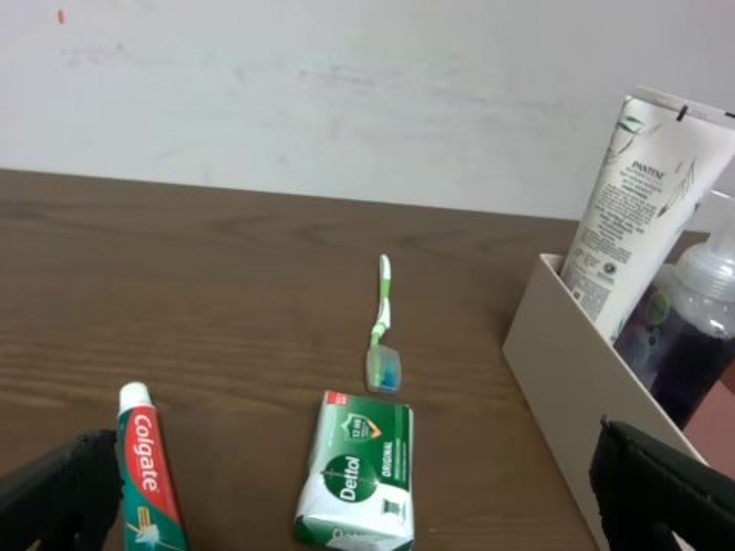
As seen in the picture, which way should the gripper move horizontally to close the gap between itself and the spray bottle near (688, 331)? right
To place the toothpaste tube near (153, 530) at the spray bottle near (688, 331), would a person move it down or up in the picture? up
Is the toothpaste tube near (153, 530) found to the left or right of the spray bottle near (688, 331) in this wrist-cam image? left
